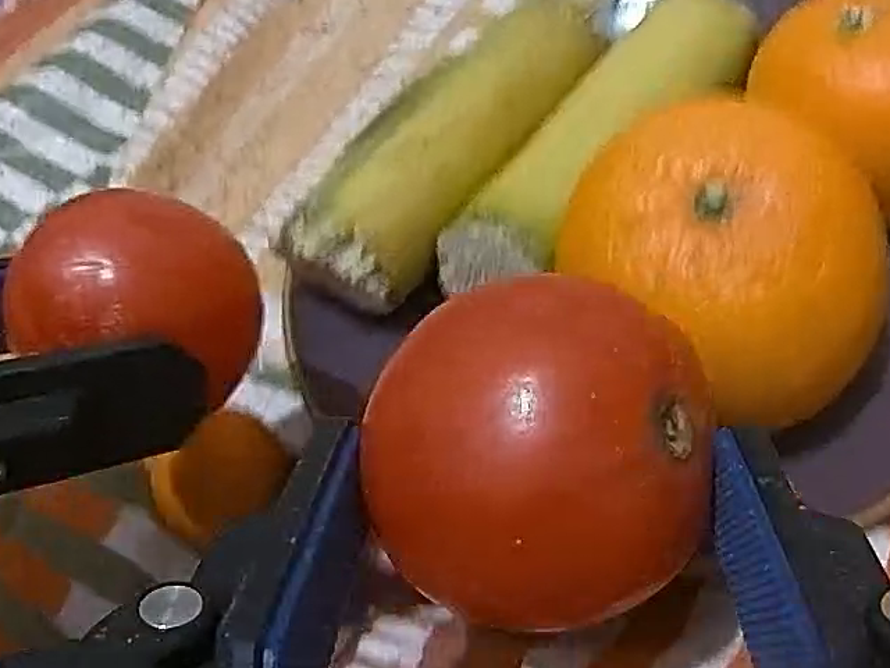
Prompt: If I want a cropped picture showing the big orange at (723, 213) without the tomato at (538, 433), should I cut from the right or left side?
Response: left

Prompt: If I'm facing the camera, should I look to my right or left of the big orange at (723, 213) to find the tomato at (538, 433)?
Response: right

